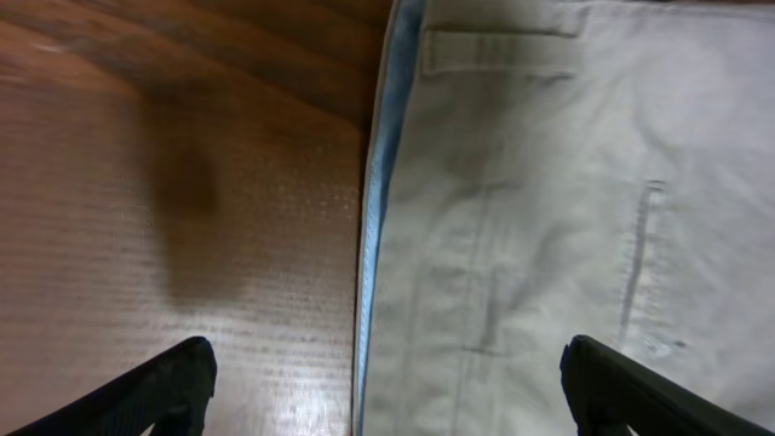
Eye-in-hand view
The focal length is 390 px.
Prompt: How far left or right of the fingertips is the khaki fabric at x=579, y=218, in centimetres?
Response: right: 8.2 cm

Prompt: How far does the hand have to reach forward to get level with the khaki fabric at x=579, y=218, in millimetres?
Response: 81 mm

